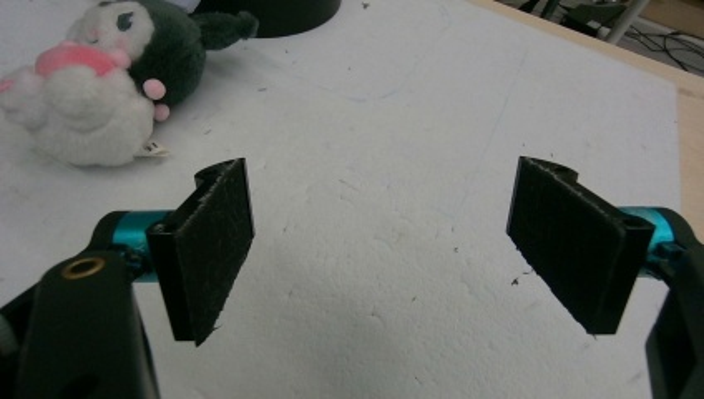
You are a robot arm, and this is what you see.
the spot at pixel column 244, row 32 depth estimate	22.3 cm
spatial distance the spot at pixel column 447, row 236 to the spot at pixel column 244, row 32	17.3 cm
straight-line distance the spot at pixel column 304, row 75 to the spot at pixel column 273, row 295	15.9 cm
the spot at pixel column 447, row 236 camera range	18.7 cm
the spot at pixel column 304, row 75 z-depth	25.1 cm
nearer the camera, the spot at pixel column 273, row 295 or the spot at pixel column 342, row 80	The spot at pixel column 273, row 295
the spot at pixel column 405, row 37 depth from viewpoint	29.8 cm
